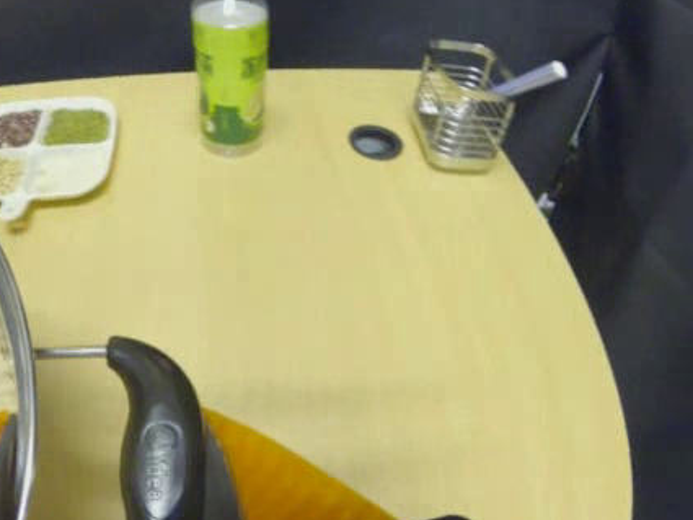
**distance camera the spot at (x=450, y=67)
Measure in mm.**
507

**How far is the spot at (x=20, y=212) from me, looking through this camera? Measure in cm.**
37.7

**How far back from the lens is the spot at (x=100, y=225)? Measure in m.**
0.407

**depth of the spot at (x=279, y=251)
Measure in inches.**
16.8

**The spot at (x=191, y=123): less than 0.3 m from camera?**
No

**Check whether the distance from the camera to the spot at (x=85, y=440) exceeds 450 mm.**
No

